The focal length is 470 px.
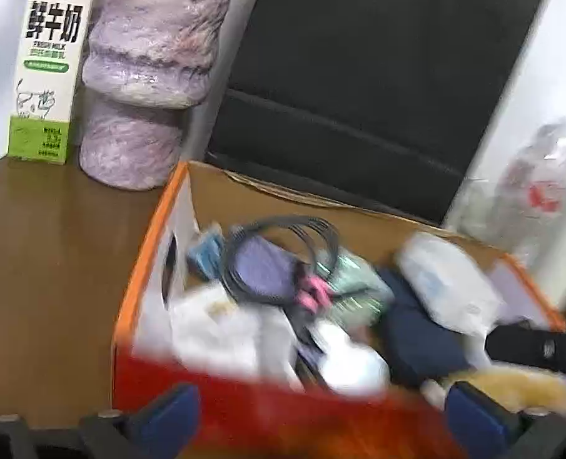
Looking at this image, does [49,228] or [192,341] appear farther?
[49,228]

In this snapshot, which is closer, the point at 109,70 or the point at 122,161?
the point at 109,70

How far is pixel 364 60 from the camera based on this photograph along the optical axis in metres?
0.40

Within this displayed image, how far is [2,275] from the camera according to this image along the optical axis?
298 millimetres

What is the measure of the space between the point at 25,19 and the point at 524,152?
1.943ft

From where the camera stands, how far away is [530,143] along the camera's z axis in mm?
532

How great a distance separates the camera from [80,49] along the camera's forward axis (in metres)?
0.41

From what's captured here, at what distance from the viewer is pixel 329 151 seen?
1.448ft

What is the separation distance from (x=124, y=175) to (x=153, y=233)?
206 millimetres

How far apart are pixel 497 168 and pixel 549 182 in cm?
7.4

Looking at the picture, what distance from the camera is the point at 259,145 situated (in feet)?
1.44

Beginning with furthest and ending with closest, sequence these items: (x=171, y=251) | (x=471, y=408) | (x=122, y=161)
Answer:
(x=122, y=161)
(x=171, y=251)
(x=471, y=408)

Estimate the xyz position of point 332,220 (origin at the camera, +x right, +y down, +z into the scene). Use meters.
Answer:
(0.044, -0.009, 0.416)

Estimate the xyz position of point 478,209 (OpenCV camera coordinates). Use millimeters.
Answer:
(218, -25, 492)

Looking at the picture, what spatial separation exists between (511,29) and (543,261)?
0.25m

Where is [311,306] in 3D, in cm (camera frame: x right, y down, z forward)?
(1.9, 5.2, 31.0)

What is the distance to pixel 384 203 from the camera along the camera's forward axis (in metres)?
0.46

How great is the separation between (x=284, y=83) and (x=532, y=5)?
0.808 feet

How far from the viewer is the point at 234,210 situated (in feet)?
1.33

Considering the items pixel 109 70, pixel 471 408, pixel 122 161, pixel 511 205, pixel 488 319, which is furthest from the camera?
pixel 511 205

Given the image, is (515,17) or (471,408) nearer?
(471,408)

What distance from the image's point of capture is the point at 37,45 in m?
0.40

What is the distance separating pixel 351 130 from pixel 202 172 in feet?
0.48
